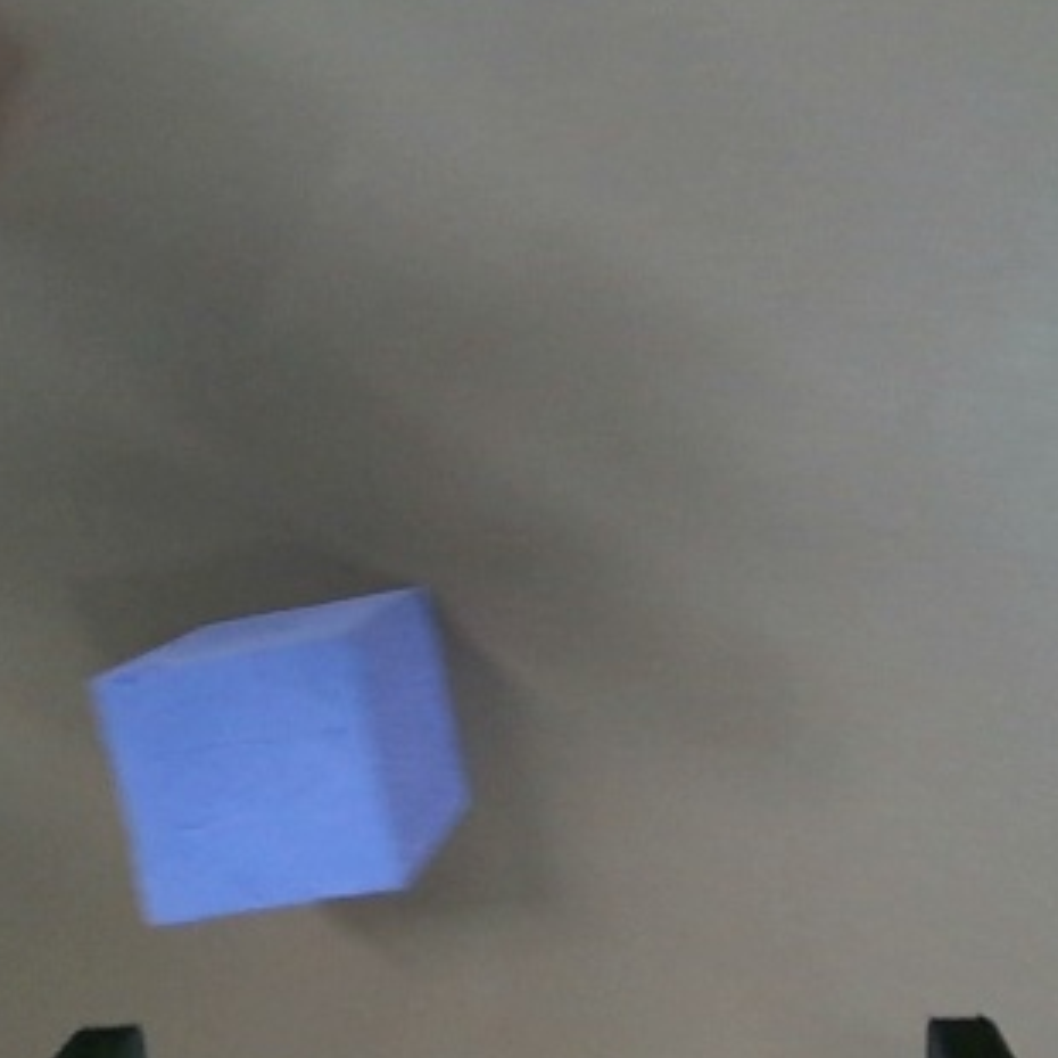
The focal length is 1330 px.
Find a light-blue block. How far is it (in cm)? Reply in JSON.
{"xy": [284, 749], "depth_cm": 28.1}
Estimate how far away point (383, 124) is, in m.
0.322
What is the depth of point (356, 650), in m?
0.283
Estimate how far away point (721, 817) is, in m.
0.337
